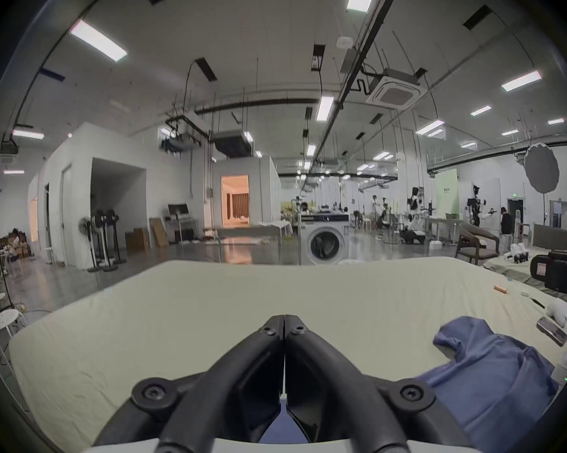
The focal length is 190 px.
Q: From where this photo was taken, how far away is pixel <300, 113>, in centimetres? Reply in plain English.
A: Relative to the camera, pixel <300, 113> sits at a depth of 720.5 centimetres.
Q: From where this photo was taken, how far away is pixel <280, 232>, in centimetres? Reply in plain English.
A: Relative to the camera, pixel <280, 232> sits at a depth of 207.8 centimetres.
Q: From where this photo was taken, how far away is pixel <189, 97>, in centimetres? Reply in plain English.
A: Relative to the camera, pixel <189, 97> sits at a depth of 513.8 centimetres.
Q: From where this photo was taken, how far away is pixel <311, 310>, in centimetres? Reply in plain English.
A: Relative to the camera, pixel <311, 310> sits at a depth of 54.4 centimetres.
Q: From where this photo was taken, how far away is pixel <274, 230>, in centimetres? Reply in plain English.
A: Relative to the camera, pixel <274, 230> sits at a depth of 206.6 centimetres.
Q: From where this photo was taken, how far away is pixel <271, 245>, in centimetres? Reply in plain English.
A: Relative to the camera, pixel <271, 245> sits at a depth of 514.4 centimetres.
